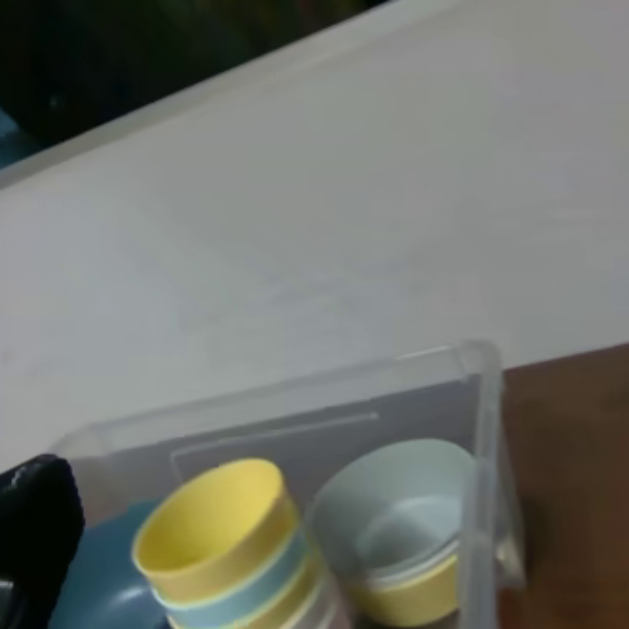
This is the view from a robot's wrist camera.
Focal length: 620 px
**Question:** how should u move the fingers to reach the yellow cup near 204,529 (side, height, depth)
Give it in m. Round it. Answer in a sentence.
**Answer:** The fingertips need to go 0.08 metres left, 0.17 metres down and 0.16 metres forward.

